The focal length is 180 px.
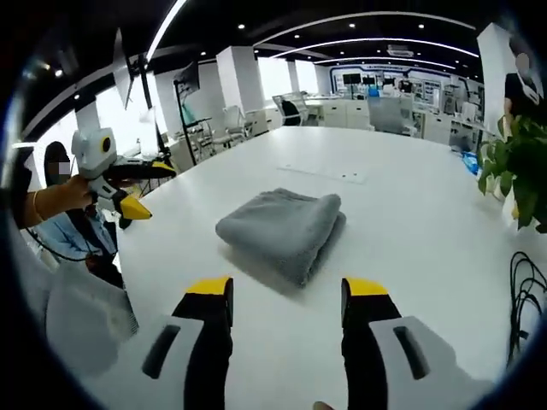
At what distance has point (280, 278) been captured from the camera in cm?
25.9

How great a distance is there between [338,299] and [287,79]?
6665 mm

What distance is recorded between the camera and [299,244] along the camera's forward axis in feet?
0.816

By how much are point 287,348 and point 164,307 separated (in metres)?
0.216

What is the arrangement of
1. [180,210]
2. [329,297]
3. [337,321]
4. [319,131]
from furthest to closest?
[319,131], [180,210], [329,297], [337,321]

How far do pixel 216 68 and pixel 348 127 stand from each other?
13.934ft

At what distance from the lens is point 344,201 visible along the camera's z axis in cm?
39.4

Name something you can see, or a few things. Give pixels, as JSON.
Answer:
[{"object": "cable", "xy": [526, 290]}]

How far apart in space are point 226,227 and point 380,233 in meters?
0.279

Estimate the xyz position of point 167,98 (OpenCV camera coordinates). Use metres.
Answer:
(-2.949, -2.624, 3.437)

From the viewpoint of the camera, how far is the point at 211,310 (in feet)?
0.222

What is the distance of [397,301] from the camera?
0.181 meters

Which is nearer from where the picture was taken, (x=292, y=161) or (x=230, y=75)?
(x=292, y=161)

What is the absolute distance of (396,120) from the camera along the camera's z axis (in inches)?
70.79

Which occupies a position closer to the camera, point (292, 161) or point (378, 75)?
point (292, 161)

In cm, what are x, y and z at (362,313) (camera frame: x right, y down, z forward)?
(3.5, 4.9, 6.1)

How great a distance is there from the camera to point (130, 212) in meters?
0.189

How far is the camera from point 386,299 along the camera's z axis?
0.216 feet
